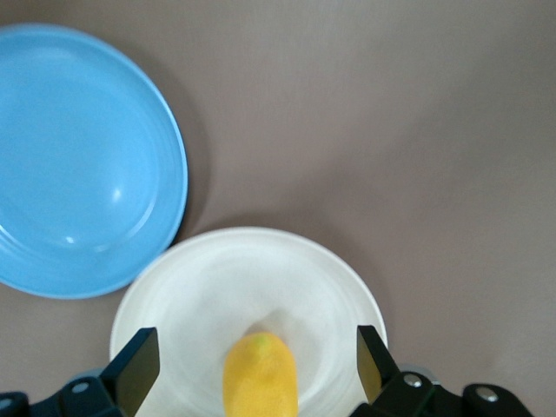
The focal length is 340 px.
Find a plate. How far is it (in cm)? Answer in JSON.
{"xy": [93, 164], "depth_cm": 25.9}
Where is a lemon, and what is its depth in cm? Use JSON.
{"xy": [259, 381], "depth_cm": 22.9}
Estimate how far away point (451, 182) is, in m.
0.278
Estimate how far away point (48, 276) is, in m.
0.260
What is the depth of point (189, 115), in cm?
26.5
